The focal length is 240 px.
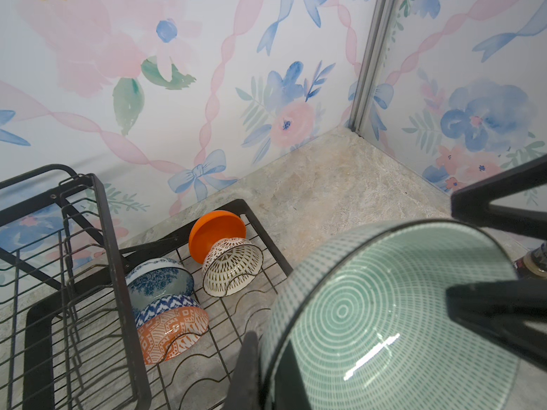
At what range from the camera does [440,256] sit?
0.355 feet

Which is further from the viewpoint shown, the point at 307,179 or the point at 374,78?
the point at 374,78

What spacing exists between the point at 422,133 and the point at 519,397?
0.508 metres

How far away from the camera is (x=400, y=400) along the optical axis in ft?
0.399

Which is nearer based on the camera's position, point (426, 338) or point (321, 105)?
point (426, 338)

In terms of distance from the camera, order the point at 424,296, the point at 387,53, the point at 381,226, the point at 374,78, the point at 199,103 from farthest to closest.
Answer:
the point at 374,78
the point at 387,53
the point at 199,103
the point at 424,296
the point at 381,226

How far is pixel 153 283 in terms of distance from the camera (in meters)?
0.423

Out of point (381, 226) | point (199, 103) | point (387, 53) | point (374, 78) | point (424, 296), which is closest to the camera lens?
point (381, 226)

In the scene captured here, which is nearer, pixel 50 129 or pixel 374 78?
pixel 50 129

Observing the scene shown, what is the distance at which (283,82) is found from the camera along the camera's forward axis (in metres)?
0.534

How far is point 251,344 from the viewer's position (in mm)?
83

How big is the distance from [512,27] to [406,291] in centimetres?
54.3

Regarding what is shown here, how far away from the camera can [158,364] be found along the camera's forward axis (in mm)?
371

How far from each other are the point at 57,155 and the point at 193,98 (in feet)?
0.780

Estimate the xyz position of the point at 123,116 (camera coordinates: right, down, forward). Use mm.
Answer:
(-252, -139, 389)

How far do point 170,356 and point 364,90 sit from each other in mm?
743

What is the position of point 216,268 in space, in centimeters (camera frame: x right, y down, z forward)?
(-10.7, 11.1, 43.5)

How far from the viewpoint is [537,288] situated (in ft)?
0.238

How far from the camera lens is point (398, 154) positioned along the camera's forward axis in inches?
27.73

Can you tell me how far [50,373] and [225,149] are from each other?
48.2 centimetres

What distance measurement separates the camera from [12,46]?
0.908ft

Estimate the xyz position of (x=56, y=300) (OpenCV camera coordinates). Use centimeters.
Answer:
(-37.9, 15.6, 39.3)

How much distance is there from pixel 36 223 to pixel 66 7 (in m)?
0.329
